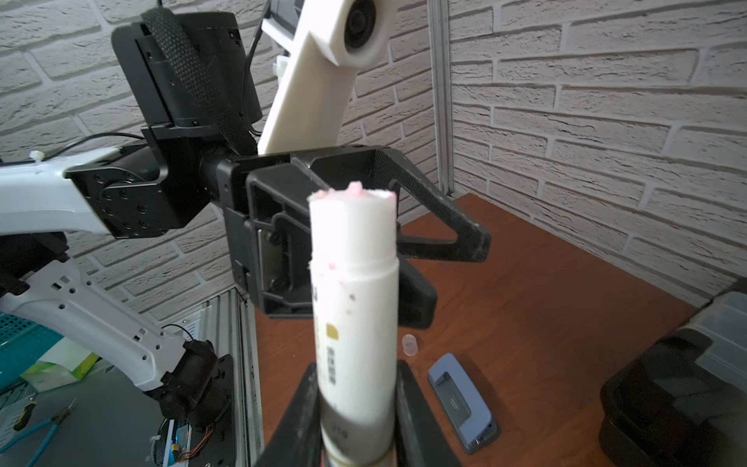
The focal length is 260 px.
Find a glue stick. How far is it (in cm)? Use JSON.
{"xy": [354, 266], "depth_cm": 6.3}
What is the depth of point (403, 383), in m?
0.081
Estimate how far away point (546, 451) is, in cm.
33.3
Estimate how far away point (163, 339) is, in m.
0.419
